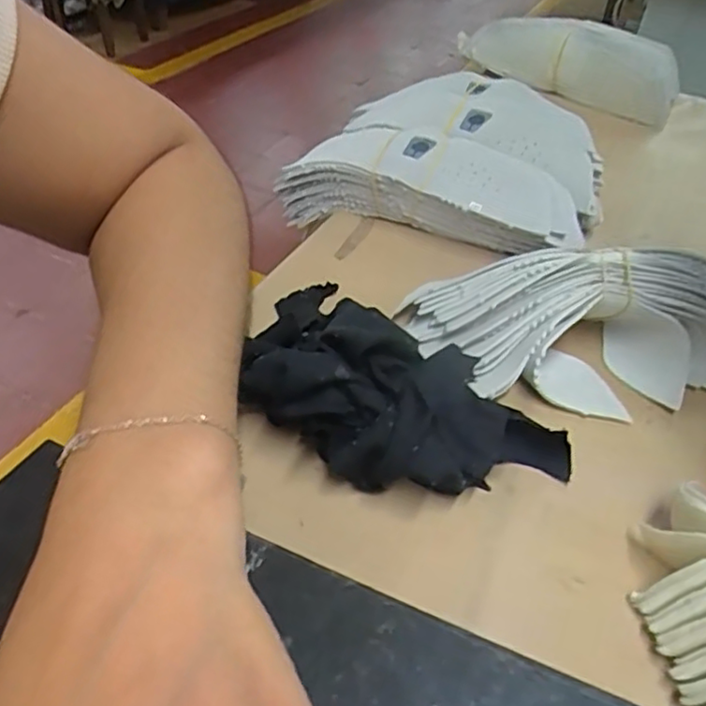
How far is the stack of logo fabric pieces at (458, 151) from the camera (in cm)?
48.7
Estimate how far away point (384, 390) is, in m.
0.261
